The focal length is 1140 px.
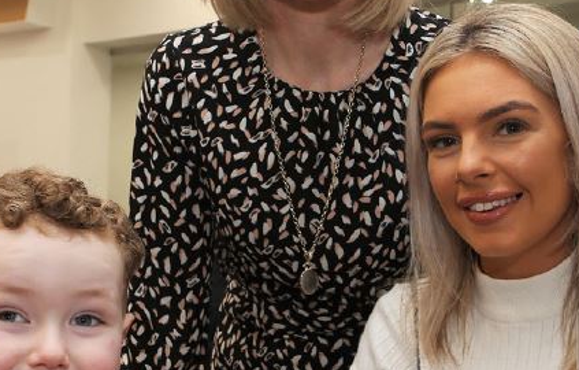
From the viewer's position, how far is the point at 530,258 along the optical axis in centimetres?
157

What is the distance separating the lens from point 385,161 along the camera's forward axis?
1875 mm

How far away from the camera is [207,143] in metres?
1.93

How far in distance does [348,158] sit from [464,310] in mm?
389

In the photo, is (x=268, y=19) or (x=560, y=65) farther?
(x=268, y=19)

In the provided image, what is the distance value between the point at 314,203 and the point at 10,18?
6.48 metres

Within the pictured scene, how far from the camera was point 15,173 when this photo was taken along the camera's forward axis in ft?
4.24

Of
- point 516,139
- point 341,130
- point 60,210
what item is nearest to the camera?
point 60,210

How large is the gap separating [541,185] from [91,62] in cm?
688

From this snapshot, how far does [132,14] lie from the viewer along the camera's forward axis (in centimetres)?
773

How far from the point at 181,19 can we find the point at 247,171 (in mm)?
5677

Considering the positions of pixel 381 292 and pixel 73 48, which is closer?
pixel 381 292

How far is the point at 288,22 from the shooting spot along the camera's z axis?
199cm

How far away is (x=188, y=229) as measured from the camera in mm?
1997

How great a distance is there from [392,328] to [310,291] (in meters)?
0.25

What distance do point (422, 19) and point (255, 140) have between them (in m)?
0.37

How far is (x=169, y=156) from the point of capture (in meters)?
1.98

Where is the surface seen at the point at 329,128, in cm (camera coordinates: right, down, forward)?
(7, -9, 190)

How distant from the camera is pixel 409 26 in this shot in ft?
6.45

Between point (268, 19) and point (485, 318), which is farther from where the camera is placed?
point (268, 19)

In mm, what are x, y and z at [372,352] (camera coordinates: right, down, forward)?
(121, 243, 1651)

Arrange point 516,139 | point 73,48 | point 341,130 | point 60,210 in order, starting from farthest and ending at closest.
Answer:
point 73,48 → point 341,130 → point 516,139 → point 60,210

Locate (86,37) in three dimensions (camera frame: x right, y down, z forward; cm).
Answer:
(-141, -103, 800)
